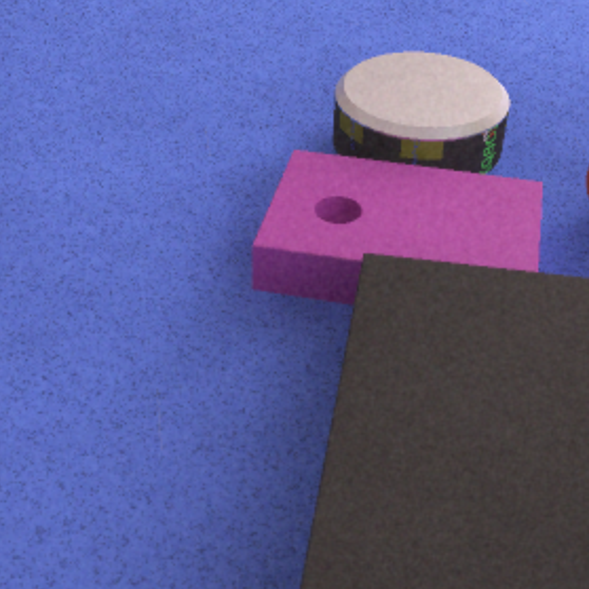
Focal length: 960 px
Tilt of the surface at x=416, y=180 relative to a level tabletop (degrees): 0 deg
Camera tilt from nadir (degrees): 50 deg
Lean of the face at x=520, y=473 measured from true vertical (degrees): 90 deg
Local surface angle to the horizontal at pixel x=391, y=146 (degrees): 89 deg
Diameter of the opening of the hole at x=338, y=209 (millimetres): 20 millimetres
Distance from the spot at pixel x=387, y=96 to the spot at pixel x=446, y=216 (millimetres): 86 millimetres
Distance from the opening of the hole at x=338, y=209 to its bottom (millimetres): 10 millimetres
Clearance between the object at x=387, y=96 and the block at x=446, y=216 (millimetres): 10 millimetres
